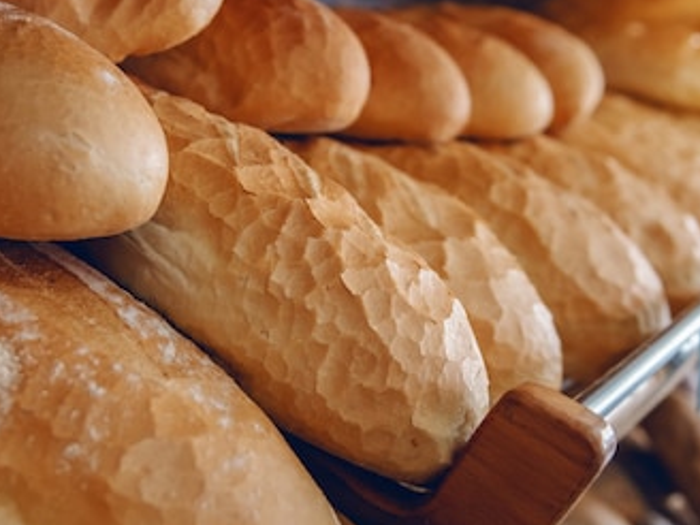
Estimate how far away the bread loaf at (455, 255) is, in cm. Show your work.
Endpoints: (288, 144), (560, 388)
Physical size ~ 28.7 cm
Apparent size = sqrt((560 - 288)**2 + (388 - 144)**2) = 365 px
Focal length ~ 1050 px
Distance from the camera = focal length * physical size / apparent size = 1050 * 28.7 / 365 = 82.6 cm
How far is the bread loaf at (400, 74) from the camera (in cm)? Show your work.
Endpoints: (345, 130), (463, 130)
Physical size ~ 11.3 cm
Apparent size = 463 - 345 = 118 px
Distance from the camera = focal length * physical size / apparent size = 1050 * 11.3 / 118 = 100.6 cm
